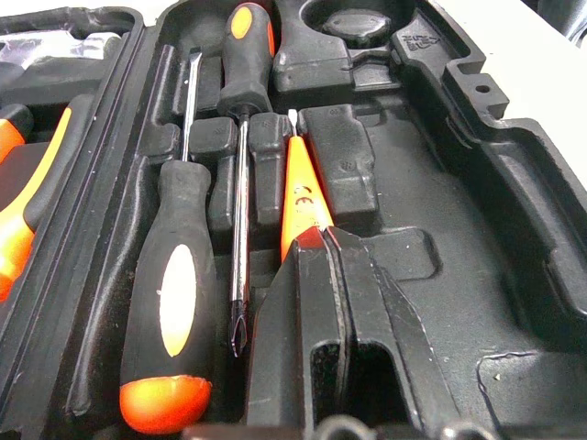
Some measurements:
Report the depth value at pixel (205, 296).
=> 3.7 inches
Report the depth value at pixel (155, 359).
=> 3.2 inches
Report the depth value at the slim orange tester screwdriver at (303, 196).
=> 4.5 inches
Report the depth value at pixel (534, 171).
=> 4.4 inches
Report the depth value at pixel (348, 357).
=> 2.3 inches
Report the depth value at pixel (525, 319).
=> 4.0 inches
